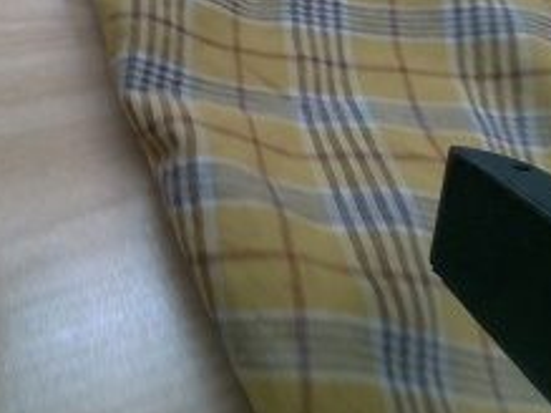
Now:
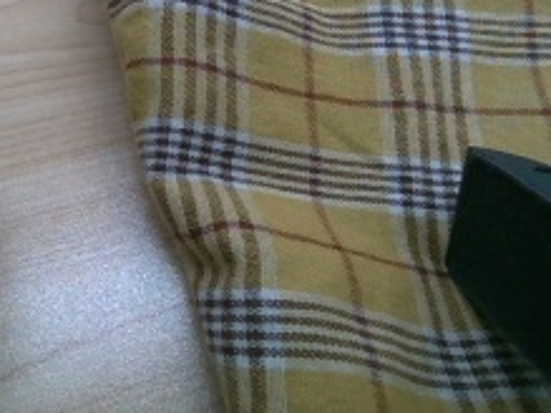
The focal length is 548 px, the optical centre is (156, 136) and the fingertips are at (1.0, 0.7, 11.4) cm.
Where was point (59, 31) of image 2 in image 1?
[50, 8]
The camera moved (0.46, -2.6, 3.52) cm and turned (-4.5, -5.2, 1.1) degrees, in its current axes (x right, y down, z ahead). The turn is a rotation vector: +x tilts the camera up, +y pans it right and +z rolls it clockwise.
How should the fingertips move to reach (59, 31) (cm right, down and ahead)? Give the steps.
In image 1: (50, 8)
Lens distortion: small
With the camera's turn undone = (50, 8) rotated by (4.5, 5.2, -1.1) degrees = (96, -35)
Parallax in y = -35 - 31 = -66 px
Pixels from centre = -35 - 136 = -171 px
Depth = (focal length × move down - pixels from centre × move ahead) / parallax = (548 × (-2.6) - (-171) × 3.52) / (-66) = (-1424.8 - (-601.92)) / (-66) = -822.88 / (-66) = 12.5 cm
Right of the camera = (x - centre x) × depth / focal length = (59 - 156) × 12.5 / 548 = -2.2 cm
Down from the camera = (y - centre y) × depth / focal length = (31 - 136) × 12.5 / 548 = -2.4 cm
Offset = (right, down, depth) - fingertips = (-2.2, -2.4, 12.5) - (1.0, 0.7, 11.4) = (-3.2, -3.1, 1.1) cm
Between the fingers? no
